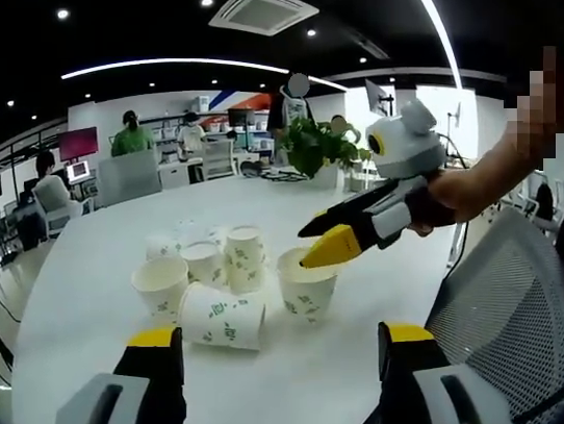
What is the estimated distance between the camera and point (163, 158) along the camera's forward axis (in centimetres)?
458.2

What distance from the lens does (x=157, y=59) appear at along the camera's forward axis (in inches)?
102.01

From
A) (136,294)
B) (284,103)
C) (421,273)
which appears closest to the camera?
(136,294)

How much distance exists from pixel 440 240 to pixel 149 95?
585.8 cm

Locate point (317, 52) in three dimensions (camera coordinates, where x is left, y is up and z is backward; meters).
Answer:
(-0.794, 3.518, -3.867)

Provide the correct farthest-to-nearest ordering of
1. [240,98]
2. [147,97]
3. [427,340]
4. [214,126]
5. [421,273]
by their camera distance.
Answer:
[240,98]
[214,126]
[147,97]
[421,273]
[427,340]

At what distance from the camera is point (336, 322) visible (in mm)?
249

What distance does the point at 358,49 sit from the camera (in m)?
3.551

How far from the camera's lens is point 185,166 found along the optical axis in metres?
2.752

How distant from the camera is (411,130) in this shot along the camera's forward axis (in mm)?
178

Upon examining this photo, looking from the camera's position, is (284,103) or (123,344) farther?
(284,103)

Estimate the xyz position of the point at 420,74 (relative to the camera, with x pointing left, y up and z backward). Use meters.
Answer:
(-3.494, 3.528, -3.907)

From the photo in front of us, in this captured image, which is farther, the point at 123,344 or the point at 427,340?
the point at 123,344

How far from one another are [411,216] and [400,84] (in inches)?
253.20

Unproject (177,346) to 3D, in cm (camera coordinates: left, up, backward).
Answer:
(4.9, -6.2, -8.0)

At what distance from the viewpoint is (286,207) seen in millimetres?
689

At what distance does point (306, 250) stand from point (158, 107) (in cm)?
566.3

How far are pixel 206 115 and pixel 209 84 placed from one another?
894 millimetres

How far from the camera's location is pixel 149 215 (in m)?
0.694

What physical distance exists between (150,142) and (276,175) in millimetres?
1788

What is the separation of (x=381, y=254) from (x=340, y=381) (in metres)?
0.281

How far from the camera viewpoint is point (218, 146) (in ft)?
9.777

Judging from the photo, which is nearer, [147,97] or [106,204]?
[106,204]
